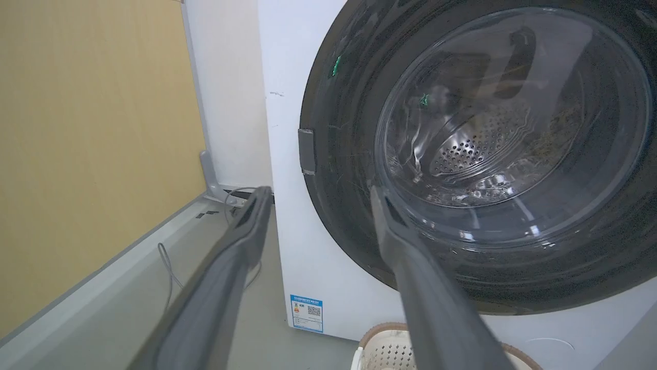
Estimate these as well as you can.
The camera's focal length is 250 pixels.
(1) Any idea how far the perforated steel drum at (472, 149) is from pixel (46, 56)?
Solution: Approximately 85.1 centimetres.
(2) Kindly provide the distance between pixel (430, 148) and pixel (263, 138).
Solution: roughly 71.7 centimetres
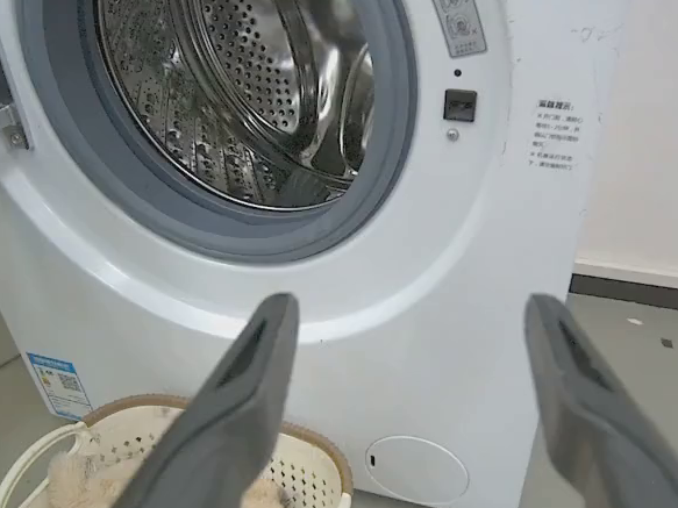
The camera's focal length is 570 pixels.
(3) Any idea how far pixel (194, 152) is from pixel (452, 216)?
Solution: Approximately 46.1 centimetres.
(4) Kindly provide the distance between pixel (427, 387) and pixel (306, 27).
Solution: roughly 53.1 centimetres
